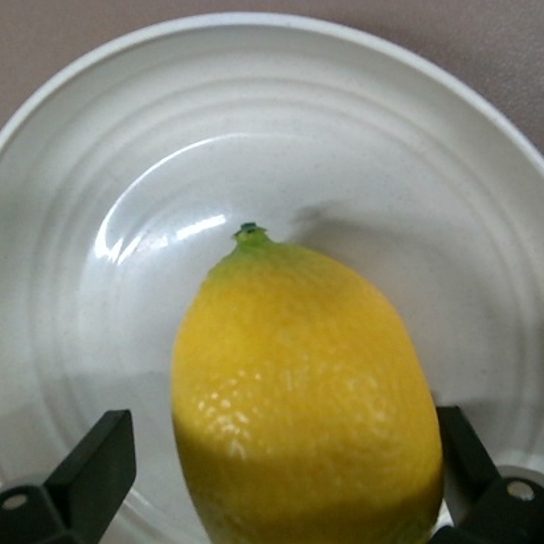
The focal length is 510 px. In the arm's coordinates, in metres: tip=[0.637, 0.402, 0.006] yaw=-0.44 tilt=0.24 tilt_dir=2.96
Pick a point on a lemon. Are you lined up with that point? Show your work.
Lemon: at (306, 414)
Going straight down, the gripper lands at: (291, 403)
Gap right in the image ≈ 0.021 m
Gap up in the image ≈ 0.034 m, ignoring height (the point only appears below the landing spot because of the viewpoint)
Image right, in the arm's axes = (cos(yaw), sin(yaw)) = (cos(-0.44), sin(-0.44)) = (0.905, -0.426)
Image up, in the arm's axes = (-sin(yaw), cos(yaw)) = (0.426, 0.905)
Move = gap right * image right + gap up * image up = 0.021 * (0.905, -0.426) + 0.034 * (0.426, 0.905) = (0.033, 0.022) m
Goal = tip + move = (0.637, 0.402) + (0.033, 0.022) = (0.670, 0.424) m
Length of the move = sqrt(0.033^2 + 0.022^2) = 0.040 m
Lined up (within 0.02 m)? 0.040 >= 0.02, so no
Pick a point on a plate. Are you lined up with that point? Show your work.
Plate: at (200, 126)
Going straight down, the gripper lands at: (291, 403)
Gap right in the image ≈ -0.023 m
Gap up in the image ≈ 0.091 m
Image right, in the arm's axes = (cos(yaw), sin(yaw)) = (cos(-0.44), sin(-0.44)) = (0.905, -0.426)
Image up, in the arm's axes = (-sin(yaw), cos(yaw)) = (0.426, 0.905)
Move = gap right * image right + gap up * image up = -0.023 * (0.905, -0.426) + 0.091 * (0.426, 0.905) = (0.018, 0.092) m
Goal = tip + move = (0.637, 0.402) + (0.018, 0.092) = (0.655, 0.494) m
Length of the move = sqrt(0.018^2 + 0.092^2) = 0.094 m
Lined up (within 0.02 m)? 0.094 >= 0.02, so no
